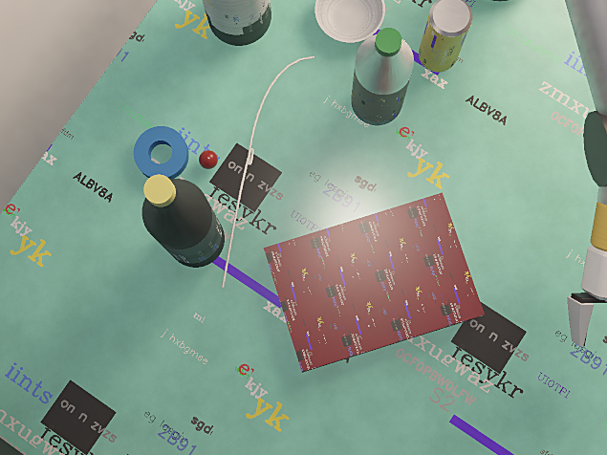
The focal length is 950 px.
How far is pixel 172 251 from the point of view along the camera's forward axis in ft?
3.70

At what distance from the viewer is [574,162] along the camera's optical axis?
1264 millimetres

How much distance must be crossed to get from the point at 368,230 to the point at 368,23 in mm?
292

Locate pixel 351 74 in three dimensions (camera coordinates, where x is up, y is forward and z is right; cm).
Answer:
(20.8, 129.1, 6.5)

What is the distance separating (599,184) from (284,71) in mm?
452

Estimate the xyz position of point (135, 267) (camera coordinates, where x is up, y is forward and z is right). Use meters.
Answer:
(-0.052, 1.247, -0.222)

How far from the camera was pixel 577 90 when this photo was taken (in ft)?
4.21

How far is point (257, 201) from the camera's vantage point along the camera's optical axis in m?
1.26

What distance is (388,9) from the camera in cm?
130.7

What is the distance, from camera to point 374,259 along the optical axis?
1.22 meters

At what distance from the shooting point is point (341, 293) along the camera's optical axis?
120.8 centimetres

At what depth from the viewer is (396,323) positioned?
3.938 ft

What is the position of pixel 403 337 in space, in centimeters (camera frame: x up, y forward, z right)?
(-13.9, 119.7, 12.6)

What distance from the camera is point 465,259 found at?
1214 millimetres
